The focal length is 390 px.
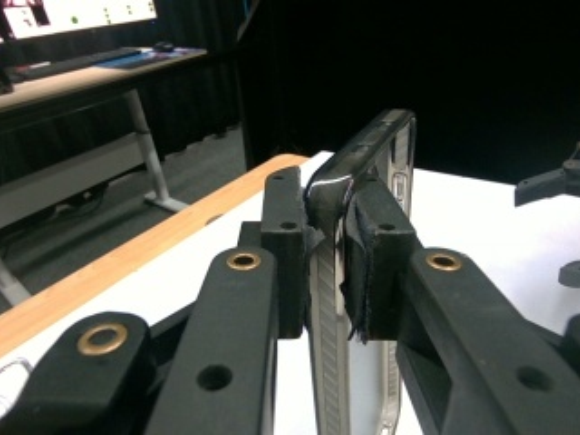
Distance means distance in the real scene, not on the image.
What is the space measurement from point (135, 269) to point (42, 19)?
1383 mm

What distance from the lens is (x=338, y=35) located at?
128.6cm

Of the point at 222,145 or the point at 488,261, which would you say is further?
the point at 222,145

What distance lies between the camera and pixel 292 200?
9.5 centimetres

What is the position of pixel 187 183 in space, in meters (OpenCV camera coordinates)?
(-0.550, -0.180, 2.123)

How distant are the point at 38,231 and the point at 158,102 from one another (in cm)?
93.8

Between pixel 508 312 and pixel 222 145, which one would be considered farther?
pixel 222 145

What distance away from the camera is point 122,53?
1549mm

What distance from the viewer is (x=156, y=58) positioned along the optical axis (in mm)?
1362

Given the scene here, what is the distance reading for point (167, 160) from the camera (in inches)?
96.04

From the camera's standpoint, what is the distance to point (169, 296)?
16.74 inches

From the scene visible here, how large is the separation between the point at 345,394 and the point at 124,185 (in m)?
2.361

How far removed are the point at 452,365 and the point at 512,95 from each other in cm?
110.9

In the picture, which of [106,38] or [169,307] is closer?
[169,307]

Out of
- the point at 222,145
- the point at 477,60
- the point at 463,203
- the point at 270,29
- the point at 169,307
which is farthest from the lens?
the point at 222,145

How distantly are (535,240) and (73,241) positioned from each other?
185.3cm

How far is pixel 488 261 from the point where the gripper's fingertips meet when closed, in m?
0.370

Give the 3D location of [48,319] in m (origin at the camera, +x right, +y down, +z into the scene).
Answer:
(-0.268, 0.114, 0.437)

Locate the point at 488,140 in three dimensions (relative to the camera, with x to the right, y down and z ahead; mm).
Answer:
(544, -211, 1068)

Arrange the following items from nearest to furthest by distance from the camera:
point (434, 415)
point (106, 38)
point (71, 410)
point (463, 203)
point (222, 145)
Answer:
point (71, 410) < point (434, 415) < point (463, 203) < point (106, 38) < point (222, 145)

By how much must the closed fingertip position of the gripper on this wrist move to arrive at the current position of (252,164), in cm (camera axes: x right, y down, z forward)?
(-16.9, -22.9, 156.5)

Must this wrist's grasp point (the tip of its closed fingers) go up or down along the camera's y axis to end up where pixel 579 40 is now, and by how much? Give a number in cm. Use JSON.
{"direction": "up", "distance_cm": 38.5}

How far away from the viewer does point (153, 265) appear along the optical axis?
473 mm

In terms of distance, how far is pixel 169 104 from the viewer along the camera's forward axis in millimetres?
2334

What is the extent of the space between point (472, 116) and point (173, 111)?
5.913 ft

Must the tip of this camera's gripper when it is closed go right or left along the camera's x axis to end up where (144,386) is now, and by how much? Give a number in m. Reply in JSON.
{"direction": "left", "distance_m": 0.034}

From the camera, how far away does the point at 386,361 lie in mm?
137
